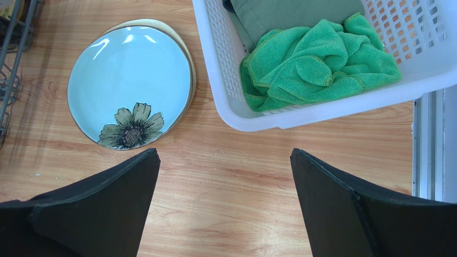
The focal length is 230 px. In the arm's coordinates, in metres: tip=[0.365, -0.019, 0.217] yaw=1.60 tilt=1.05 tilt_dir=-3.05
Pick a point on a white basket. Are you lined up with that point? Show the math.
White basket: pixel (413, 23)
Going straight down, the gripper lands at: (242, 161)
Error right in the picture ~ 0.211 m
Error up in the picture ~ 0.156 m
Picture right, in the arm's axes = (cos(yaw), sin(yaw)) = (cos(1.60), sin(1.60)) = (-0.029, 1.000)
Picture up, in the arm's axes = (-sin(yaw), cos(yaw)) = (-1.000, -0.029)
Move = error right * picture right + error up * picture up = 0.211 * (-0.029, 1.000) + 0.156 * (-1.000, -0.029) = (-0.162, 0.206) m
New position = tip + move = (0.365, -0.019) + (-0.162, 0.206) = (0.203, 0.187) m
Length of the move = sqrt((-0.162)**2 + 0.206**2) = 0.262 m
Lined up (within 0.02 m)? 0.262 >= 0.02, so no
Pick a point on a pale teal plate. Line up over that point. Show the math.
Pale teal plate: pixel (130, 92)
Going straight down, the gripper lands at: (242, 161)
Error right in the picture ~ -0.174 m
Error up in the picture ~ 0.110 m
Picture right, in the arm's axes = (cos(yaw), sin(yaw)) = (cos(1.60), sin(1.60)) = (-0.029, 1.000)
Picture up, in the arm's axes = (-sin(yaw), cos(yaw)) = (-1.000, -0.029)
Move = error right * picture right + error up * picture up = -0.174 * (-0.029, 1.000) + 0.110 * (-1.000, -0.029) = (-0.105, -0.177) m
New position = tip + move = (0.365, -0.019) + (-0.105, -0.177) = (0.260, -0.196) m
Length of the move = sqrt((-0.105)**2 + (-0.177)**2) = 0.206 m
Already lined up (within 0.02 m)? 0.206 >= 0.02, so no
